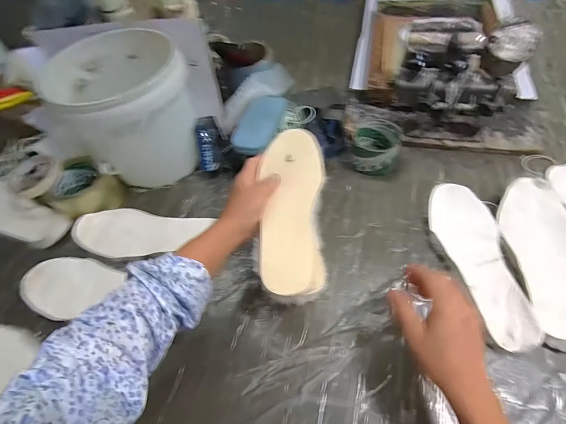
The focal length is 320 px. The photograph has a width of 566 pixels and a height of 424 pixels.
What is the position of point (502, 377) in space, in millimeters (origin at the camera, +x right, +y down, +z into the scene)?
(259, 194, 367)

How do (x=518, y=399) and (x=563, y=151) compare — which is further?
(x=563, y=151)

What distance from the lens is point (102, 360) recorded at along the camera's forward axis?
0.278m

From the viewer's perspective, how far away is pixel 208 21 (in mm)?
1007

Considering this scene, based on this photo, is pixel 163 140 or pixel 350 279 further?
pixel 163 140

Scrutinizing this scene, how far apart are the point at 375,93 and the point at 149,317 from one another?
557 mm

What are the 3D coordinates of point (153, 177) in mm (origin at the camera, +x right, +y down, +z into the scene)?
(-229, -61, 570)

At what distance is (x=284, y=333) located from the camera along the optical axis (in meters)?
0.428

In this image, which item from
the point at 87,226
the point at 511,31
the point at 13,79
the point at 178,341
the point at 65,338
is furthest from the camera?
the point at 13,79

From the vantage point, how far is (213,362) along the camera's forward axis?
16.31 inches

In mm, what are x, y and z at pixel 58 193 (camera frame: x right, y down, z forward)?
(-393, -34, 568)

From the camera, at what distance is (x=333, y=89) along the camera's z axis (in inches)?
27.68

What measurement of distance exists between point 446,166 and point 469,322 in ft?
1.103

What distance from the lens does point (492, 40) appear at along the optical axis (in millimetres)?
341

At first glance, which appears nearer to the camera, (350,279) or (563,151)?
(350,279)

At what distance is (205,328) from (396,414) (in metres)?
0.257

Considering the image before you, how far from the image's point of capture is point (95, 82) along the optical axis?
0.569 metres

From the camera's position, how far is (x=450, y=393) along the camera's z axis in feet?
0.903

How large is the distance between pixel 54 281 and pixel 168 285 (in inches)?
11.17

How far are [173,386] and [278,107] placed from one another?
0.464 metres

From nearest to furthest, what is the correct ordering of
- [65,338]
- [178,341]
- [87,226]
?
[65,338] → [178,341] → [87,226]

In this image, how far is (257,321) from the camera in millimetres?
441

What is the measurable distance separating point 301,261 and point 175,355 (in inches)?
8.34
